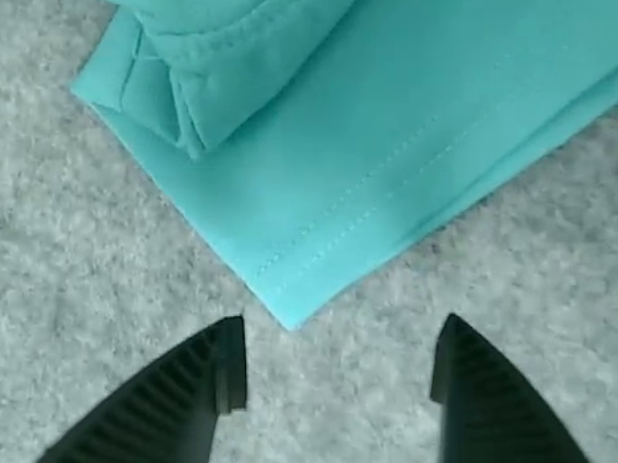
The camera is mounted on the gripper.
Q1. Say whether the surface at x=39, y=259 sits closer to the lens than the teal shirt at x=414, y=114 does. (Y/N)
A1. N

Q2. Not the pixel distance, the real one: how far is the surface at x=39, y=259 from the teal shirt at x=414, y=114 in millimetres? Use a full sentence.
A2. The segment joining the surface at x=39, y=259 and the teal shirt at x=414, y=114 has a length of 110mm.

Q3. Estimate the distance between the camera and the surface at x=324, y=310. I need it in millimetres. Use a full sentence.
A3. From the look of it, the surface at x=324, y=310 is 160mm from the camera.

Q4. distance the surface at x=617, y=257 and the surface at x=375, y=229
I need it in millimetres. Use a full sentence.
A4. The direct distance between the surface at x=617, y=257 and the surface at x=375, y=229 works out to 57mm.

Q5. How far apart, point to point, are the surface at x=324, y=310 and the surface at x=594, y=318 in millimetres? Use a full sentence.
A5. The distance of the surface at x=324, y=310 from the surface at x=594, y=318 is about 66mm.

